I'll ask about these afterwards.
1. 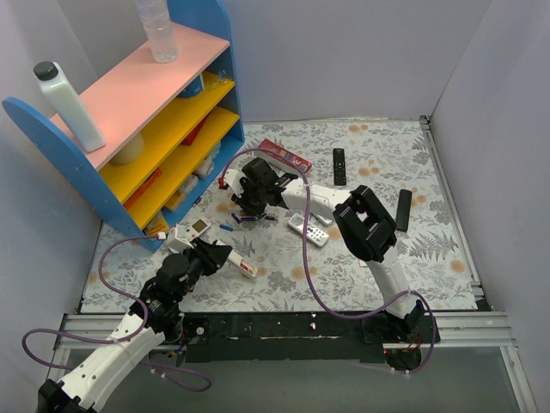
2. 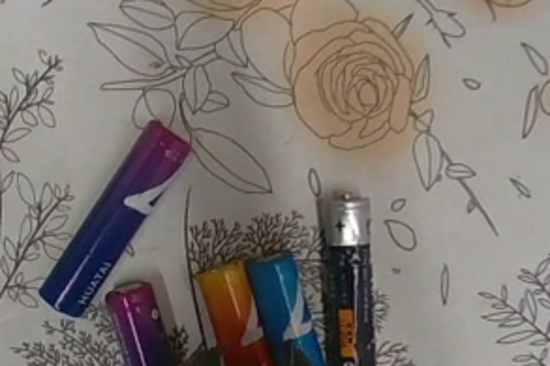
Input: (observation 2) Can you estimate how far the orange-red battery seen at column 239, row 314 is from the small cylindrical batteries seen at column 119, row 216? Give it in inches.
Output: Best guess: 1.2 inches.
